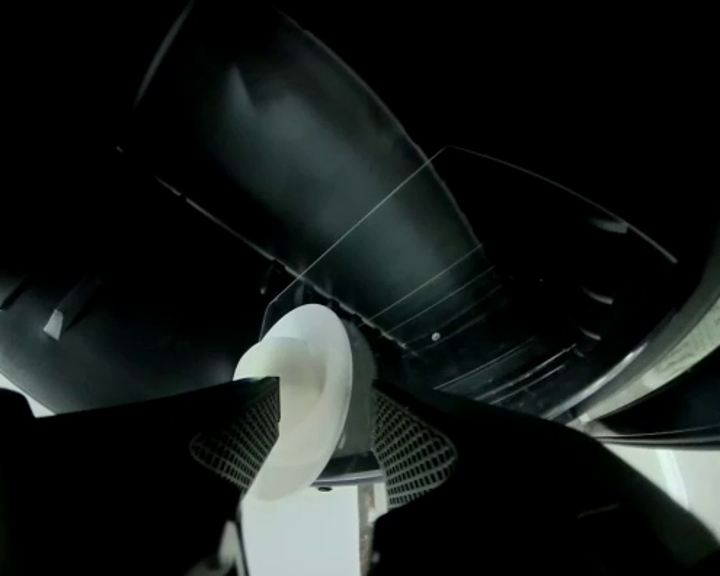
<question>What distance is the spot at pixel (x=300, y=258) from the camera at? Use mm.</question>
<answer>Around 362 mm.</answer>
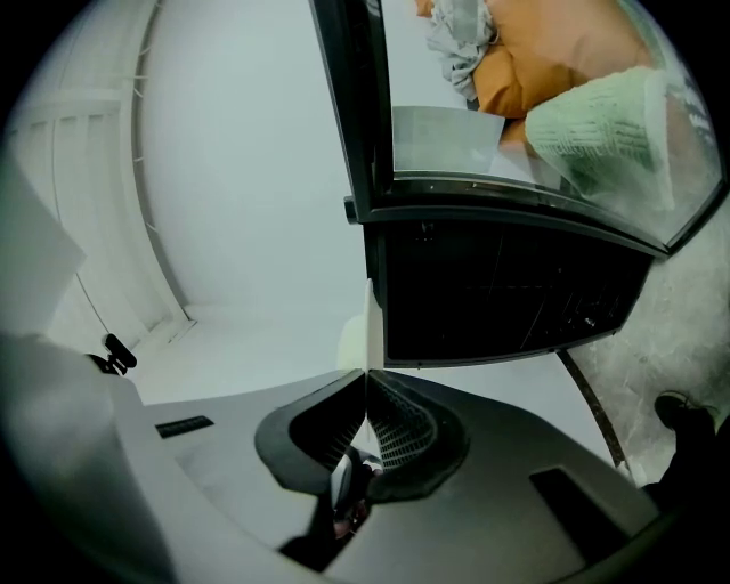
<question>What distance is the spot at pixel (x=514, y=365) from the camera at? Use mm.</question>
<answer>Around 615 mm.</answer>
